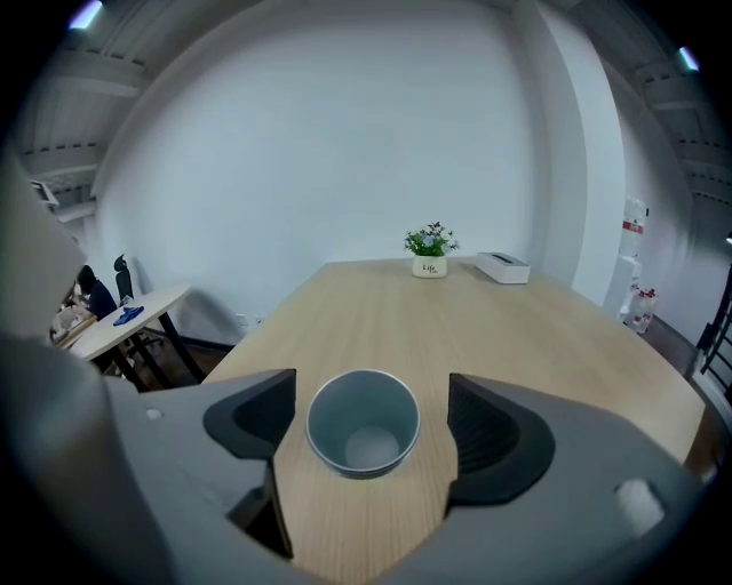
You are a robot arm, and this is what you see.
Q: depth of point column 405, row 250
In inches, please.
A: approximately 33.2 in
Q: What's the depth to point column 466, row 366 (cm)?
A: approximately 23.8 cm
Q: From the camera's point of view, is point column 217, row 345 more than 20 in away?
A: yes
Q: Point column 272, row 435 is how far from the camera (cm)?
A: approximately 5.7 cm
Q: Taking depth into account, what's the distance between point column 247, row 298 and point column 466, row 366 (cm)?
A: approximately 127.7 cm
